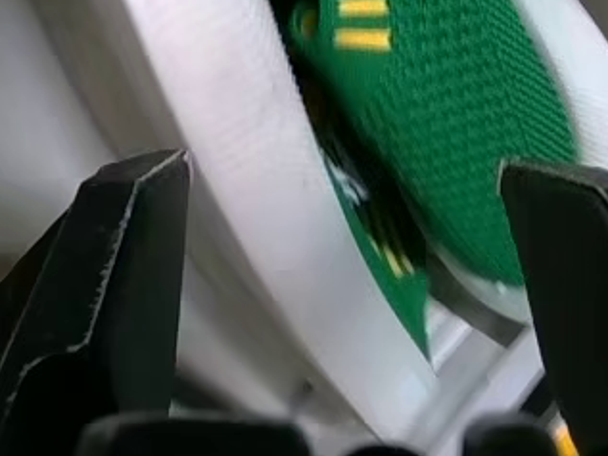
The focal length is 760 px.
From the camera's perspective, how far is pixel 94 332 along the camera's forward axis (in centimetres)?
6.4

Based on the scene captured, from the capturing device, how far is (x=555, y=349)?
0.09m

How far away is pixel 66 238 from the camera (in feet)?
0.24

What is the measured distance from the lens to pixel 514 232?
10.6cm

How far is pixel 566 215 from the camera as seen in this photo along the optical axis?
0.09 meters

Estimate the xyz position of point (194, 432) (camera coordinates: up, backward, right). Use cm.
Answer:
(-1.5, -5.9, -0.8)

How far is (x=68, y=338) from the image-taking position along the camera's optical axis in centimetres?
6.3

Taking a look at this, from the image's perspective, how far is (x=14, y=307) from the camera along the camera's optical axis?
0.07 metres

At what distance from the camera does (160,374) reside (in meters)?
0.08

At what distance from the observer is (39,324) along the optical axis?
0.213 feet
